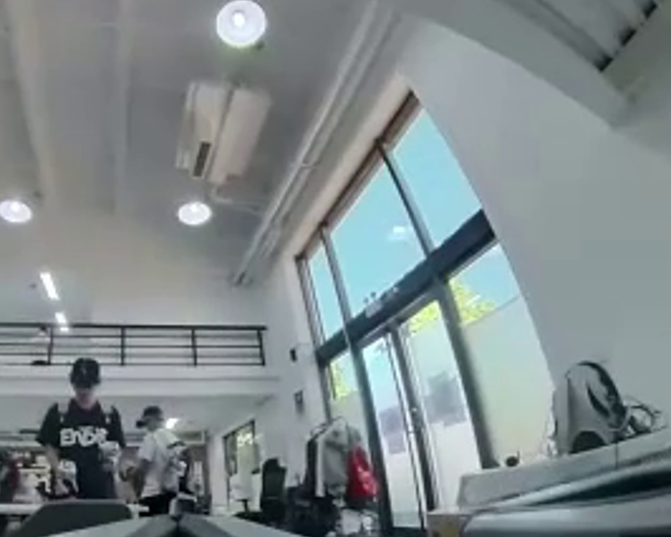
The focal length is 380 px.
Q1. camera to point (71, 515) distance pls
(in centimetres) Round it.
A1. Around 72 centimetres.

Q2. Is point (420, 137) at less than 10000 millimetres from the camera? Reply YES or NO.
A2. YES.

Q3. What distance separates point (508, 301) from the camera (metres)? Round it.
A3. Around 3.43 metres.

